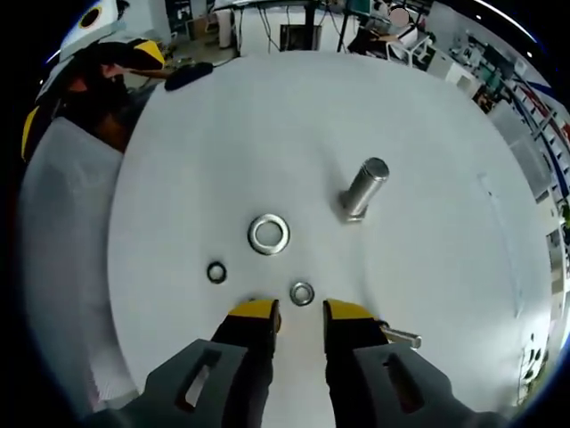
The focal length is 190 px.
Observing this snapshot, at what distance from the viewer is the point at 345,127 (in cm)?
21.4

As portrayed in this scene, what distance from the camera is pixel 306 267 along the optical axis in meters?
0.147

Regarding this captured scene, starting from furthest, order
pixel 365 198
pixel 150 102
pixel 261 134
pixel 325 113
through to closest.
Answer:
pixel 150 102, pixel 325 113, pixel 261 134, pixel 365 198

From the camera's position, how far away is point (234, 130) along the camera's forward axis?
20.4cm

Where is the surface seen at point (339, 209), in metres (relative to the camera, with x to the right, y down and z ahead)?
(0.042, -0.007, 0.168)

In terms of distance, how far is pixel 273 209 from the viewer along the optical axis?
0.166 metres

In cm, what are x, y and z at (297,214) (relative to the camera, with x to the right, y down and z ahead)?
(0.4, -0.3, 16.5)

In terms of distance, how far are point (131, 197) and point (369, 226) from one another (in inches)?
10.55

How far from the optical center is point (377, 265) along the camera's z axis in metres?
0.149

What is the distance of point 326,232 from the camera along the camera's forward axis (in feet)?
0.524

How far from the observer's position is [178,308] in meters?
0.128

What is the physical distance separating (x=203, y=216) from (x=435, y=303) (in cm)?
24.1

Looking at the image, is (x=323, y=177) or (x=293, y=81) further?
(x=293, y=81)

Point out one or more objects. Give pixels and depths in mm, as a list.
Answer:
- small bolt (403,337): 87 mm

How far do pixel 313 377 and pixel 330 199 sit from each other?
158mm

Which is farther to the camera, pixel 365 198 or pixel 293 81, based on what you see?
pixel 293 81

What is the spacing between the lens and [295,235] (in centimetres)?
15.7

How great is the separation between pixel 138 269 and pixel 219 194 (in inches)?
4.59
